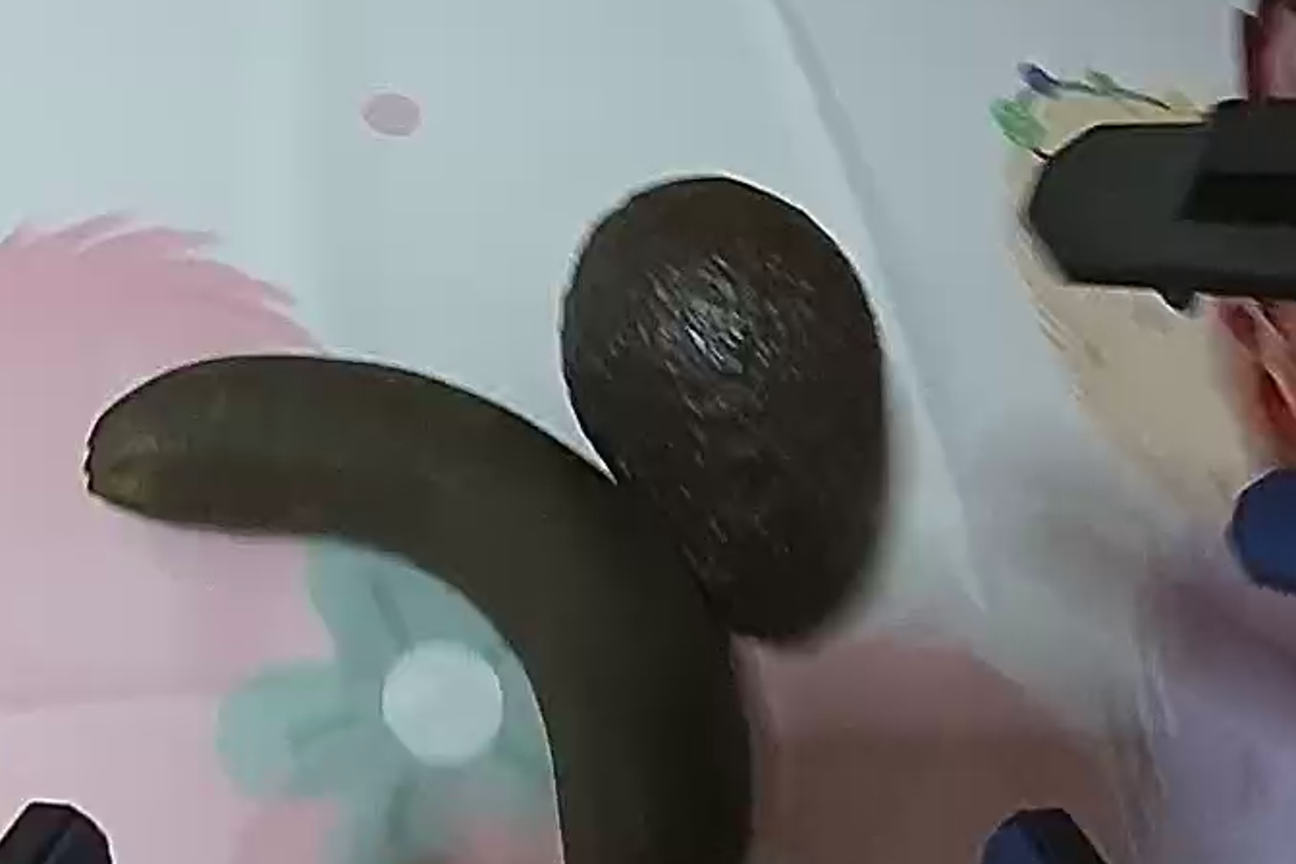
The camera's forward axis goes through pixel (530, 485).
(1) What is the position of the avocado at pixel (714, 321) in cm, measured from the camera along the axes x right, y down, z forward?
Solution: 2.9, -2.9, 18.7
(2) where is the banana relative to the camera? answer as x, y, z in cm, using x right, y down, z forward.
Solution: -1.8, -0.5, 18.6
